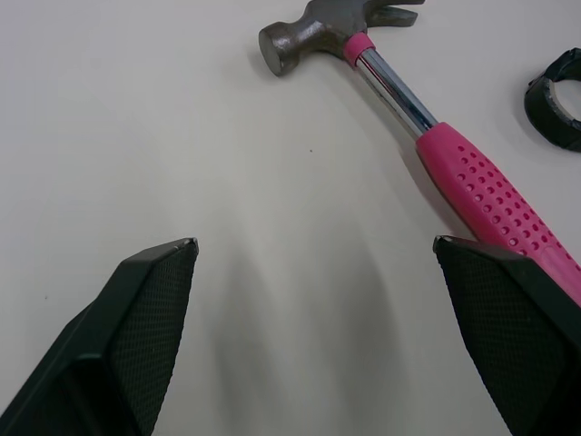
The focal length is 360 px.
- Please tell me the depth of the spot at (x=327, y=284) as seen from the camera. In centimeters, please.
- The z-distance from the camera to the spot at (x=327, y=284) is 12.6 cm.
- Compute the norm of the vector from the spot at (x=309, y=201) to the spot at (x=346, y=151). In centimeters, please.
- The segment joining the spot at (x=309, y=201) and the spot at (x=346, y=151) has a length of 2.7 cm.
- Give the depth of the spot at (x=451, y=189) relative to the camera. In centimeters, please.
- The depth of the spot at (x=451, y=189) is 13.0 cm.
- The spot at (x=239, y=240) is further than the spot at (x=408, y=420) by how much in centimeters?
- The difference in camera distance, the spot at (x=239, y=240) minus the spot at (x=408, y=420), is 2.6 cm.
- Give me the range from the camera to the spot at (x=273, y=104). In centimeters, please.
- Measured from the camera, the spot at (x=273, y=104) is 15.2 cm away.
- How much distance separates the camera from the spot at (x=309, y=201) in centimeters?
- In this image, the depth of the spot at (x=309, y=201) is roughly 13.7 cm.
- If I'm looking through this camera, how far away is the spot at (x=346, y=151) in centimeters?
- From where the picture was taken, the spot at (x=346, y=151) is about 14.4 cm away.
- Compute the norm of the vector from the spot at (x=239, y=240) to the spot at (x=327, y=284). In centimeters, please.
- Measured point to point, the spot at (x=239, y=240) and the spot at (x=327, y=284) are 3.6 cm apart.
